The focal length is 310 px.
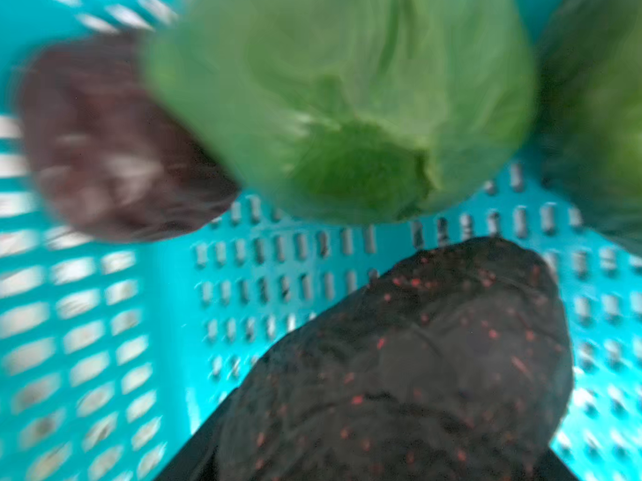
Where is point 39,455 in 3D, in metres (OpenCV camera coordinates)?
(-0.086, 0.062, 0.113)

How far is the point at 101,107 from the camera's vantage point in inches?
3.32

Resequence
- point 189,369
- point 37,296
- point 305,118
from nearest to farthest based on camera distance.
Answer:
1. point 305,118
2. point 37,296
3. point 189,369

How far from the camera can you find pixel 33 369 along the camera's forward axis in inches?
4.35

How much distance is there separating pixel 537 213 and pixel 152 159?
0.393ft

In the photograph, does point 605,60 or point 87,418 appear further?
point 87,418

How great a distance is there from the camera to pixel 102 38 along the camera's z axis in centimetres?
9.1

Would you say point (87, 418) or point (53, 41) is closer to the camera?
point (53, 41)

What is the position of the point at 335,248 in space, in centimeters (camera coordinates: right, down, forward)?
(0.7, 0.3, 12.5)

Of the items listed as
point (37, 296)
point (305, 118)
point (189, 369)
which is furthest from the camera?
point (189, 369)

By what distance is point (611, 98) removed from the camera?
53 millimetres

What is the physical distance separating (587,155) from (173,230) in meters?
0.108

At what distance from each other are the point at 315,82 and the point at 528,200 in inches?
3.58

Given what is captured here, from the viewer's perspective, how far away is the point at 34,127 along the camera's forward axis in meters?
0.087

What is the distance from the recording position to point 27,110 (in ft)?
0.288

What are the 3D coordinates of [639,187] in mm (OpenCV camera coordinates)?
(62, -10, 53)

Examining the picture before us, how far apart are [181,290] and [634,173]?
155 millimetres

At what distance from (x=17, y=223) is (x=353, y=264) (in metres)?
0.104

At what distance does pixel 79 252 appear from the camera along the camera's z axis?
12.0cm

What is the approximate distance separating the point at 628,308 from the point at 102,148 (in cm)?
16.5

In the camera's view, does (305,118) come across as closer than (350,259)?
Yes

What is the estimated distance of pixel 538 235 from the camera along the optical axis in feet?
0.334

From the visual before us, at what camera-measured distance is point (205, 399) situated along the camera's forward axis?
0.488ft
